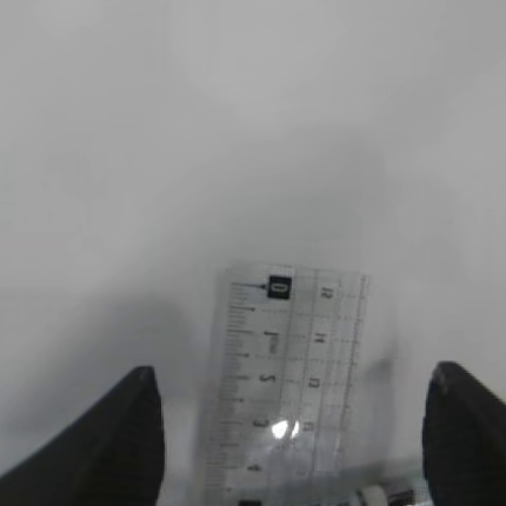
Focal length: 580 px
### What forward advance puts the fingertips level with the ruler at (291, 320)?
0.7 inches

